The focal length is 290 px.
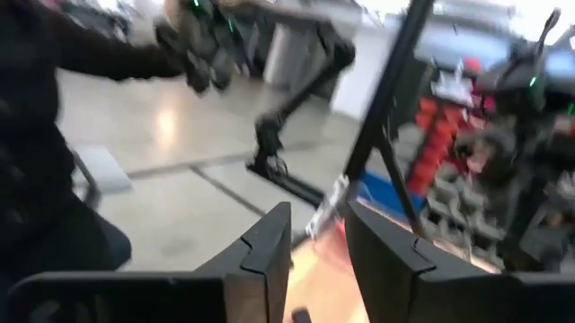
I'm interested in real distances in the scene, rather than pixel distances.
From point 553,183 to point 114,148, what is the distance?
289.4 cm

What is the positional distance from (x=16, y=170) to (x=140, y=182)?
5.742 ft

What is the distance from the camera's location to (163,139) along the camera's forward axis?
3052mm

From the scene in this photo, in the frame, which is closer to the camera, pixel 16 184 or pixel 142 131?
pixel 16 184

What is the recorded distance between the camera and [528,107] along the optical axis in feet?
1.19

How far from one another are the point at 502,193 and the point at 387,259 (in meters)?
0.36

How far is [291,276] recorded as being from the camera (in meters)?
0.47

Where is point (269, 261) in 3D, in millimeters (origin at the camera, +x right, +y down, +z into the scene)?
(-4, 21, 62)

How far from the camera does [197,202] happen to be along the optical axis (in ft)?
7.11

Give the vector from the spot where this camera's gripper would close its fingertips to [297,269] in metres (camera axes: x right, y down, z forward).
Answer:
(0.005, 0.163, 0.379)

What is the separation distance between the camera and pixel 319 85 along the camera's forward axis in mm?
687

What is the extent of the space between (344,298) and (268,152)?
1.370ft

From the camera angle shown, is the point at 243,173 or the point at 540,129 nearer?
the point at 540,129

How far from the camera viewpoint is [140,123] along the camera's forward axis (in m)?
3.29

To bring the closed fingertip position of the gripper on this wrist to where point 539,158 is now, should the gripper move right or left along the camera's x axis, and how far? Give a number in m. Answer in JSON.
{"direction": "right", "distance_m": 0.294}

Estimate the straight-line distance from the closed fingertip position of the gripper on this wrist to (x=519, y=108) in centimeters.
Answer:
39.3

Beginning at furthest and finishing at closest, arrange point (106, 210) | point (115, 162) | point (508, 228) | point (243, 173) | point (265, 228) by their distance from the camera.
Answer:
point (243, 173)
point (106, 210)
point (115, 162)
point (508, 228)
point (265, 228)

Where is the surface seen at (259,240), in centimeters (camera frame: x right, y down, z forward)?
(-0.7, 1.9, 7.2)

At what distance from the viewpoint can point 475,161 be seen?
36.3 cm

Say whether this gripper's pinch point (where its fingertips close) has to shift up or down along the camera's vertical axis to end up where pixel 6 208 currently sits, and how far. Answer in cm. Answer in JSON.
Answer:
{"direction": "down", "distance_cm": 7.1}

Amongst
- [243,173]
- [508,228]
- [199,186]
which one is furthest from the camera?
[243,173]

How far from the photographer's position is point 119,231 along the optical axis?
875mm

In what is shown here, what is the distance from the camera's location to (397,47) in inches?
21.83

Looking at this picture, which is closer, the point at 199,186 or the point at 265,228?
the point at 265,228

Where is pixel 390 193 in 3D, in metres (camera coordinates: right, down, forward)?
(0.839, 0.254, 2.380)

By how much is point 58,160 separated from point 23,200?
112 mm
